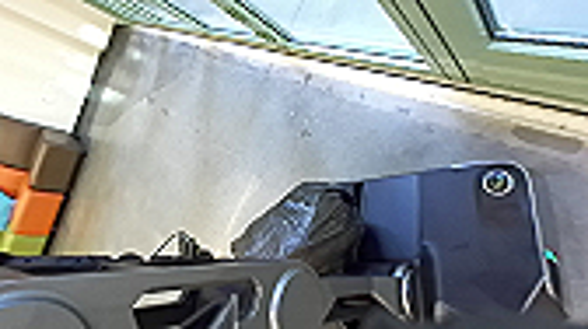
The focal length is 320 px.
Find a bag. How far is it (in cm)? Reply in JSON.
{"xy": [302, 225], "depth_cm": 71.7}
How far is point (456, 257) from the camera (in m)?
0.715
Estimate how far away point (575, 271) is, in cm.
76.4
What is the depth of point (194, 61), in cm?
234.3
